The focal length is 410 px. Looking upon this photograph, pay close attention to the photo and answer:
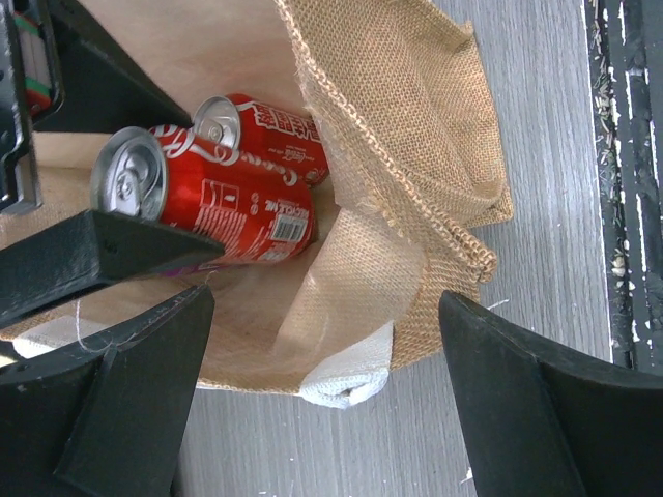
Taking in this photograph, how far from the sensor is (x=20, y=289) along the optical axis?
0.385 ft

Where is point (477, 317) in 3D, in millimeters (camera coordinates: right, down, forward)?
(41, 19, 115)

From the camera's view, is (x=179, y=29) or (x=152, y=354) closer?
(x=152, y=354)

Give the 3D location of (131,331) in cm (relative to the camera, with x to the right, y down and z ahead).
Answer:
(-4.9, 2.0, 9.8)

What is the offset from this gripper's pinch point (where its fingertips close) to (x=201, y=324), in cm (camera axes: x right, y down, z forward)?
(-4.2, 0.9, -1.1)

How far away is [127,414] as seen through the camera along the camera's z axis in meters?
0.089

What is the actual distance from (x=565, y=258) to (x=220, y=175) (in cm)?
23.7

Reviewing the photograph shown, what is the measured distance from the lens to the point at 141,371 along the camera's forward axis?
9.5 centimetres

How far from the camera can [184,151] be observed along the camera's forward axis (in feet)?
0.568

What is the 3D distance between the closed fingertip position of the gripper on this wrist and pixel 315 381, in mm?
45

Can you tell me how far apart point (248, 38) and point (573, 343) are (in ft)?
1.047

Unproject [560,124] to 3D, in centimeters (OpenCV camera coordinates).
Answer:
(15.7, -8.6, 27.6)

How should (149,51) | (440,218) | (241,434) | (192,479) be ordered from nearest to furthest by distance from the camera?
1. (440,218)
2. (149,51)
3. (241,434)
4. (192,479)

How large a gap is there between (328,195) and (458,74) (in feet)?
0.452

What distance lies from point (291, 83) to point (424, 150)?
171 mm

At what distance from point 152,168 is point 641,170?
11.23 inches

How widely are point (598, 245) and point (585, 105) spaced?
9.4 cm

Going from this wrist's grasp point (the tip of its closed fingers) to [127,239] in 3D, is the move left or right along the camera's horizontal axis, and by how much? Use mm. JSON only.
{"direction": "left", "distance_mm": 63}

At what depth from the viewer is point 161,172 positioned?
16.5 centimetres

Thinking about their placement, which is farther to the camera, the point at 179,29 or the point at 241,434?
the point at 241,434

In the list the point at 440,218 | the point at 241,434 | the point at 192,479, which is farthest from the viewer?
the point at 192,479

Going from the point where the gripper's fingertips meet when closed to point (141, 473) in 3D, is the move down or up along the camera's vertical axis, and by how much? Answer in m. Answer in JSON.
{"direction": "down", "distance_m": 0.036}

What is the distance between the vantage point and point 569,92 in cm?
27.2

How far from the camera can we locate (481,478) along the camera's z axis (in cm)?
11.0

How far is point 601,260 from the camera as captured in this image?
269 millimetres

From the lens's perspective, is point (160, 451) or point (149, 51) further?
point (149, 51)

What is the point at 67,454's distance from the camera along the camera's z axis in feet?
0.227
